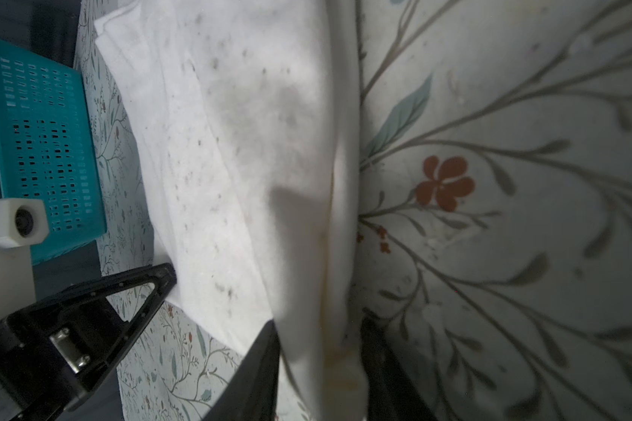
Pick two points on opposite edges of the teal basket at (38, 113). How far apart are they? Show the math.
True size ~ 30.3 cm
Edges: (27, 50), (61, 254)
Size in the image = sqrt((61 - 27)**2 + (254 - 50)**2) = 207 px
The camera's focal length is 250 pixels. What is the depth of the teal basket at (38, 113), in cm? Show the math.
Distance = focal length * true size / size in the image = 250 * 30.3 / 207 = 36.6 cm
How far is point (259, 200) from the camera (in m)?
0.09
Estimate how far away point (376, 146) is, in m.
0.09
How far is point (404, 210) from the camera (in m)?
0.08
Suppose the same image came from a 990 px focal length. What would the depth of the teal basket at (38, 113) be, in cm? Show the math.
Distance = focal length * true size / size in the image = 990 * 30.3 / 207 = 144.9 cm
